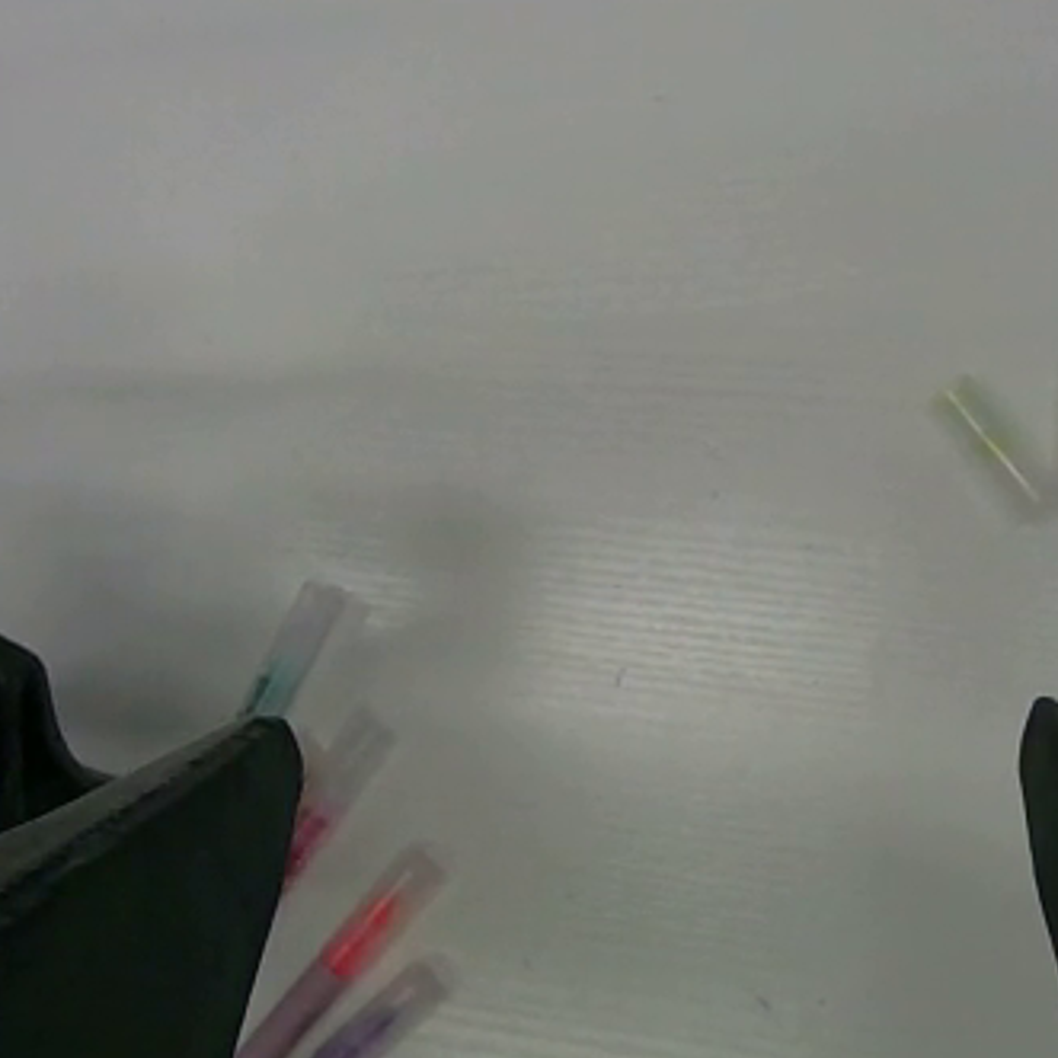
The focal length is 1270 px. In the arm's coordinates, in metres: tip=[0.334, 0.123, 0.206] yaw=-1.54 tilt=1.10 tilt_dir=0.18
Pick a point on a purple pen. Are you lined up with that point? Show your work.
Purple pen: pixel (420, 989)
Going straight down, the gripper lands at: (885, 790)
Gap right in the image ≈ -0.130 m
Gap up in the image ≈ -0.050 m
Image right, in the arm's axes = (cos(yaw), sin(yaw)) = (cos(-1.54), sin(-1.54)) = (0.031, -1.000)
Image up, in the arm's axes = (-sin(yaw), cos(yaw)) = (1.000, 0.031)
Move = gap right · image right + gap up · image up = -0.130 · (0.031, -1.000) + (-0.050) · (1.000, 0.031) = (-0.054, 0.128) m
Target = tip + move = (0.334, 0.123) + (-0.054, 0.128) = (0.280, 0.251) m
Distance to move = √((-0.054)² + 0.128²) = 0.139 m
Lined up (within 0.02 m)? 0.139 ≥ 0.02, so no
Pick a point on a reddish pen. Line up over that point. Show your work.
Reddish pen: pixel (413, 877)
Going straight down, the gripper lands at: (885, 790)
Gap right in the image ≈ -0.131 m
Gap up in the image ≈ -0.021 m
Image right, in the arm's axes = (cos(yaw), sin(yaw)) = (cos(-1.54), sin(-1.54)) = (0.031, -1.000)
Image up, in the arm's axes = (-sin(yaw), cos(yaw)) = (1.000, 0.031)
Move = gap right · image right + gap up · image up = -0.131 · (0.031, -1.000) + (-0.021) · (1.000, 0.031) = (-0.025, 0.130) m
Target = tip + move = (0.334, 0.123) + (-0.025, 0.130) = (0.309, 0.253) m
Distance to move = √((-0.025)² + 0.130²) = 0.132 m
Already lined up (within 0.02 m)? 0.132 ≥ 0.02, so no
